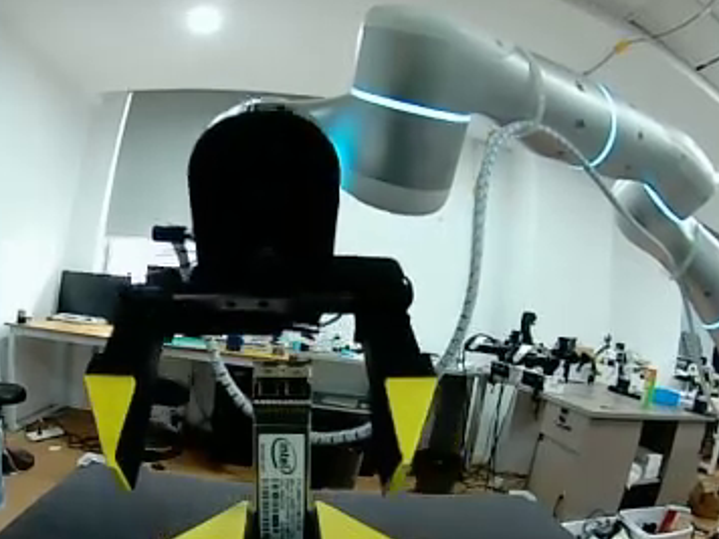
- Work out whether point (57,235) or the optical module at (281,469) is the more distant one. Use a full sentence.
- Checking point (57,235) against the optical module at (281,469), the farther from the camera turns out to be point (57,235).
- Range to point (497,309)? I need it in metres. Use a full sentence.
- Point (497,309) appears at a camera distance of 2.98 m.
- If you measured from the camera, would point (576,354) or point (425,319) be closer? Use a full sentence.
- Checking point (576,354) against point (425,319), the one with less depth is point (576,354).
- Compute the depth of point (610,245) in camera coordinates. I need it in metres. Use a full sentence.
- From the lens, point (610,245) is about 3.10 m away.
